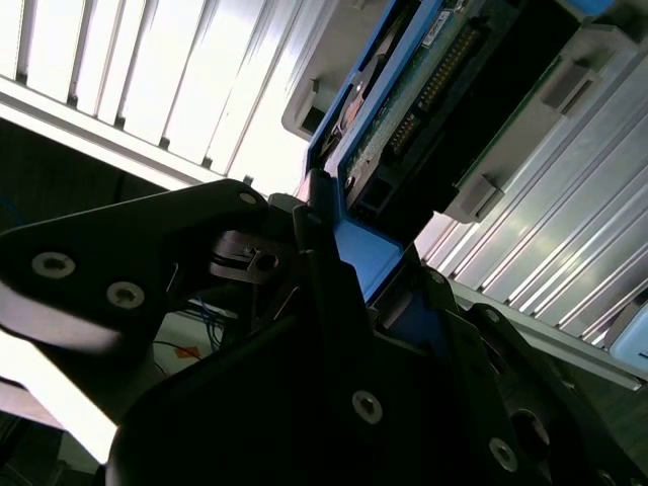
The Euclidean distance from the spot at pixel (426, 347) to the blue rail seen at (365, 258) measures 44mm.
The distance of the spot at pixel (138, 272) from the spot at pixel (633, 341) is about 524mm.
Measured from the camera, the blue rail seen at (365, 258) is 137mm away.
